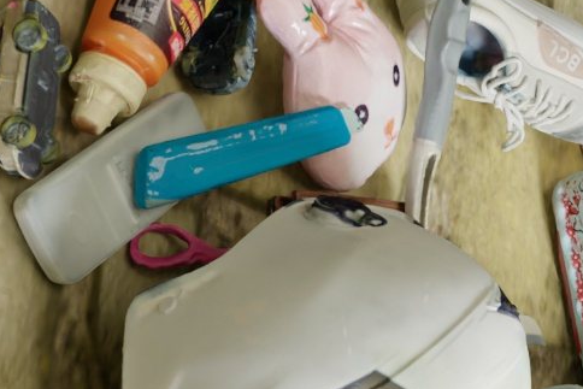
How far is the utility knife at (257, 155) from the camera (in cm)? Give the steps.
Opposite edges: (133, 180), (357, 123)
Physical size parallel to the image plane ≈ 13.4 cm
Size in the image = √((357 − 133)² + (180 − 123)²) = 231 px
Focal length ≈ 1110 px
Depth = focal length × physical size ÷ size in the image = 1110 × 13.4 ÷ 231 = 64.4 cm
